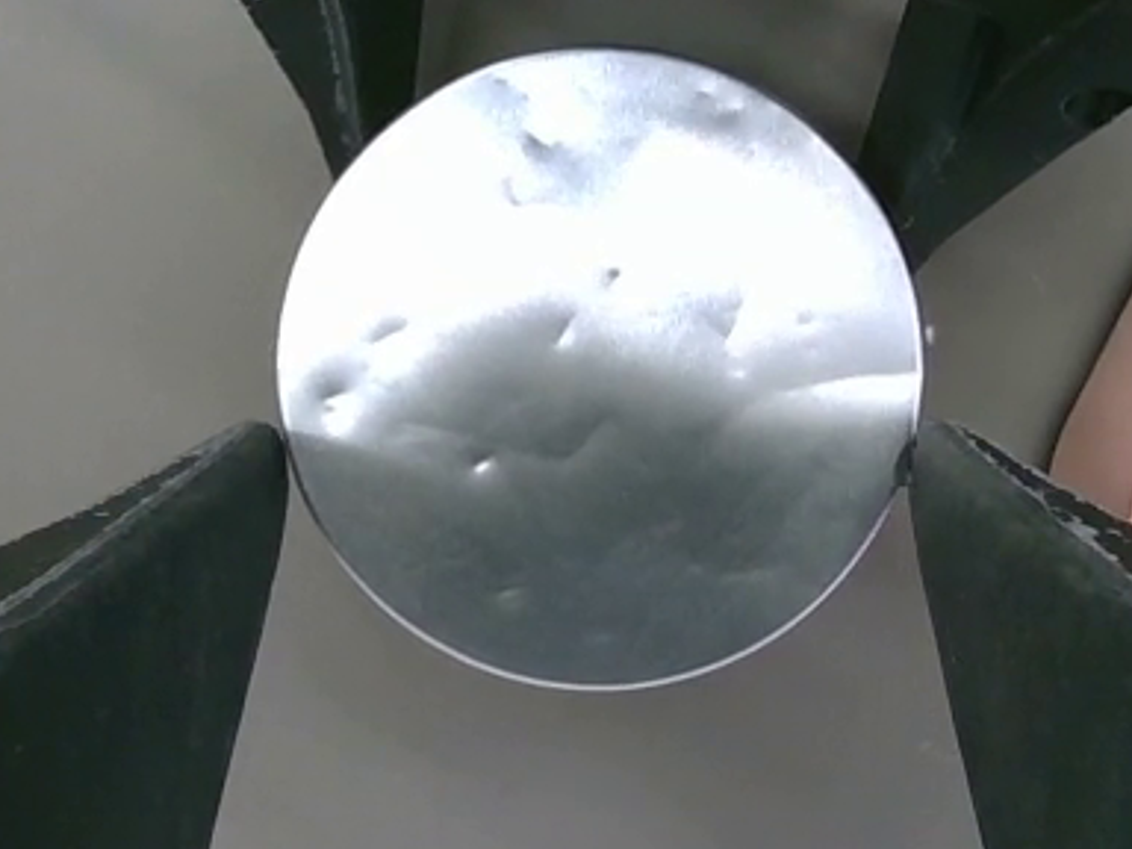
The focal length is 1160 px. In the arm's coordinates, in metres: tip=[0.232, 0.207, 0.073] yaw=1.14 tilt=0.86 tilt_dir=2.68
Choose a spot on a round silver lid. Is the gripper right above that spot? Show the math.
Round silver lid: pixel (599, 358)
Going straight down, the gripper lands at: (593, 464)
Error right in the image ≈ 0.000 m
Error up in the image ≈ 0.013 m
Image right, in the arm's axes = (cos(yaw), sin(yaw)) = (cos(1.14), sin(1.14)) = (0.418, 0.909)
Image up, in the arm's axes = (-sin(yaw), cos(yaw)) = (-0.909, 0.418)
Move = error right × image right + error up × image up = 0.000 × (0.418, 0.909) + 0.013 × (-0.909, 0.418) = (-0.012, 0.005) m
Target = tip + move = (0.232, 0.207) + (-0.012, 0.005) = (0.220, 0.212) m
Distance to move = √((-0.012)² + 0.005²) = 0.013 m
Lined up (within 0.02 m)? 0.013 < 0.02, so yes
